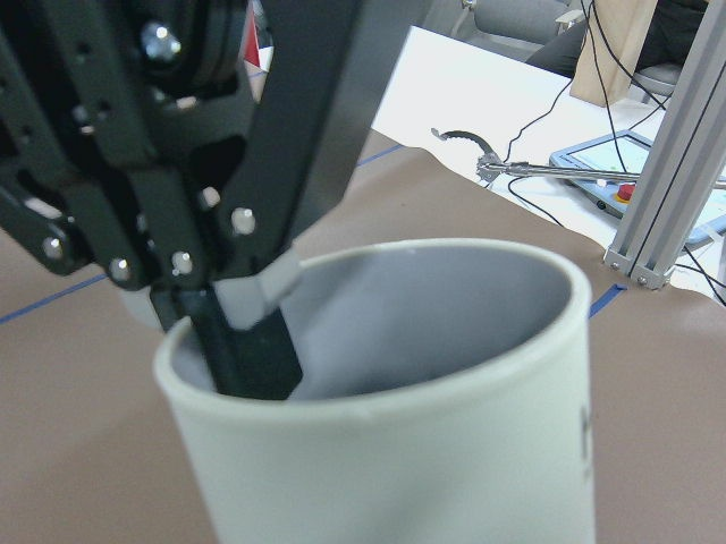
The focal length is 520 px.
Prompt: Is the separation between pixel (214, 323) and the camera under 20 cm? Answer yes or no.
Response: yes

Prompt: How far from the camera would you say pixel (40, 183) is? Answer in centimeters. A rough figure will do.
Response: 12 cm

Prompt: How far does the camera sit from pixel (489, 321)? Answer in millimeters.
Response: 170 mm

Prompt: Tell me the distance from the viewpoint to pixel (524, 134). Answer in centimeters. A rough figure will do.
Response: 107 cm

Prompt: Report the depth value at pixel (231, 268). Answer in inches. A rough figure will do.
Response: 5 in

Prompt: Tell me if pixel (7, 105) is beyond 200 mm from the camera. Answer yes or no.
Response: no

